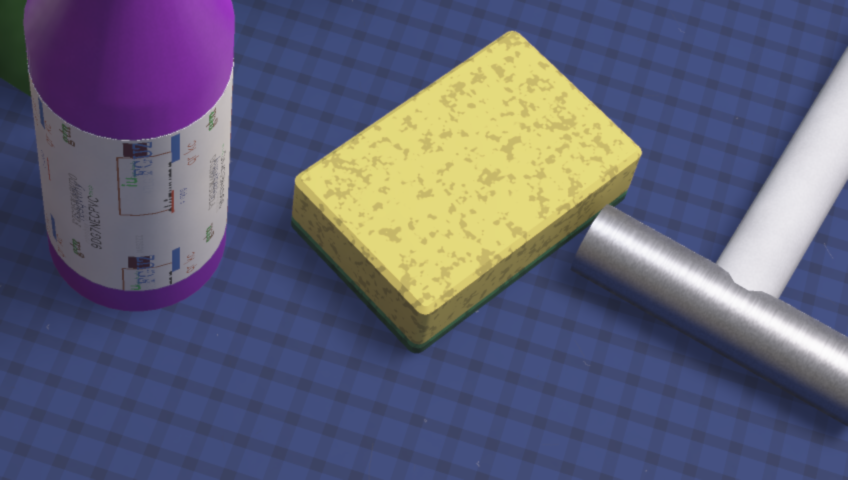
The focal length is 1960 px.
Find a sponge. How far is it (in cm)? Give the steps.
Pixel: (462, 189)
Edge pixels: (340, 278), (583, 95)
Apparent size = √((583 - 340)² + (278 - 95)²) = 304 px
Actual size ≈ 10.9 cm
Depth = focal length × actual size / apparent size = 1960 × 10.9 / 304 = 70.3 cm
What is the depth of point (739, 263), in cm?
67.9
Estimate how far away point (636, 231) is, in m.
0.68
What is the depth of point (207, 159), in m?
0.61
